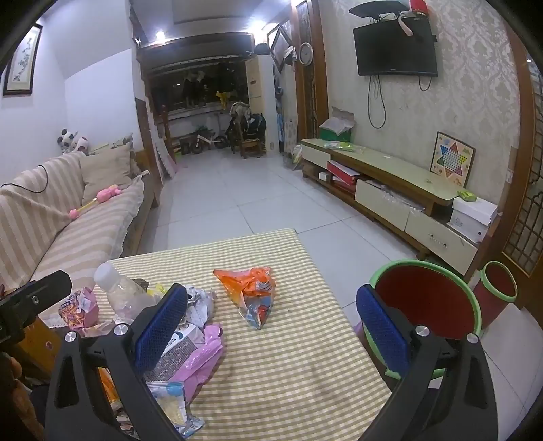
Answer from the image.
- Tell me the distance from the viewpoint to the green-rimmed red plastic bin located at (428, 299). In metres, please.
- Looks like 0.36 m.
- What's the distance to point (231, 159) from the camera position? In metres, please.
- About 3.16 m.
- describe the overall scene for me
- It's a living room with a grey tiled floor, a striped sofa on the left and a long low cabinet along the right wall. In front is a striped mat or tabletop with a pile of crumpled wrappers on its left side, and black gripper fingers show at the bottom corners. A doorway at the back leads into another, more cluttered room.
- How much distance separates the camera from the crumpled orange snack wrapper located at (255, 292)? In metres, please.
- That's 0.31 m.
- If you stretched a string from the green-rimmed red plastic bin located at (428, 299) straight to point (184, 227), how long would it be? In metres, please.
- ~1.54 m
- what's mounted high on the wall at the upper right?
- a black flat-screen TV
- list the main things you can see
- I can see crumpled wrappers, a striped mat or tabletop, a green-rimmed tub, a striped sofa with a cushion, a long cabinet, a wall-mounted TV, a framed picture and black gripper fingers.
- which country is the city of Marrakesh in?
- Morocco
